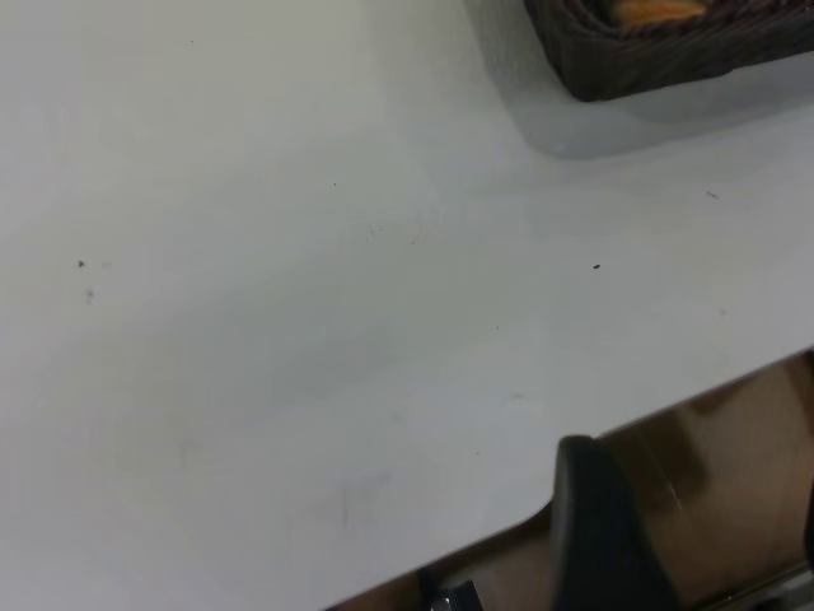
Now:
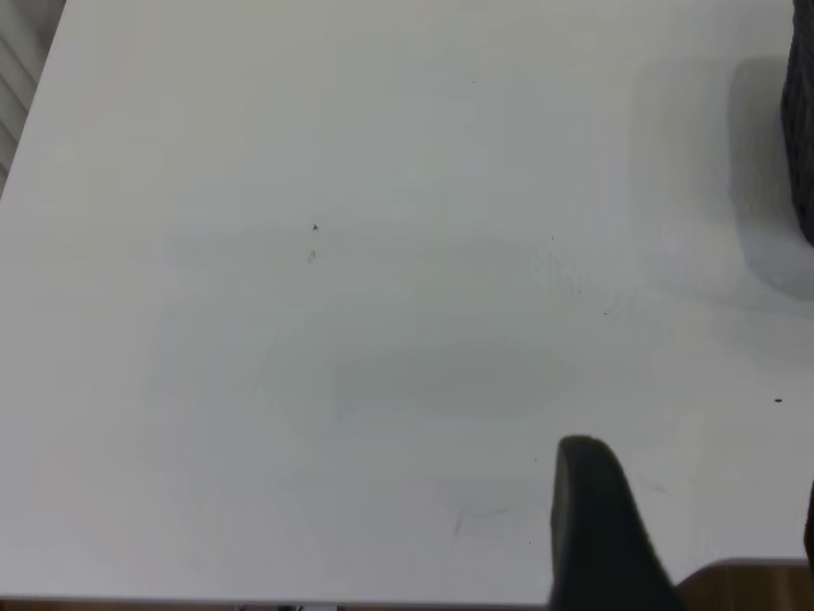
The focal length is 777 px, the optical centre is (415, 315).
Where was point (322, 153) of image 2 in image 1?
[56, 177]
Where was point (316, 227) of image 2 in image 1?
[82, 264]
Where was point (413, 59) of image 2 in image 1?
[117, 36]
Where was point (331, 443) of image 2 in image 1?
[188, 484]
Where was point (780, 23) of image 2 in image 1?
out of view
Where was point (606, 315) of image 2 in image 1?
[413, 243]
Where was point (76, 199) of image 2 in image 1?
out of view
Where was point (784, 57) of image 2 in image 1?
out of view
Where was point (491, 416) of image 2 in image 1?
[339, 390]
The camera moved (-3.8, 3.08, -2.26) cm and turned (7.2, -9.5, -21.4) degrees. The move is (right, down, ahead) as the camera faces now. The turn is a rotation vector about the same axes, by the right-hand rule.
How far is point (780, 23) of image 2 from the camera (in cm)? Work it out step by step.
Same point in image 1: out of view, so can't triangulate
Depth by eye ≈ 58.1 cm
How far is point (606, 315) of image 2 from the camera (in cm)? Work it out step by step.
Same point in image 1: (413, 243)
Lens distortion: small
Without the rotation = (413, 243) rotated by (-7.2, 9.5, 21.4) degrees = (549, 367)
Shift in x = 549 − 606 = -57 px
Pixels from centre = 549 − 415 = 134 px
Depth = (focal length × move right − pixels from centre × move ahead) ÷ shift = (777 × (-3.8) − 134 × (-2.26)) ÷ (-57) = (-2952.6 − (-302.84)) ÷ (-57) = -2649.76 ÷ (-57) = 46.5 cm
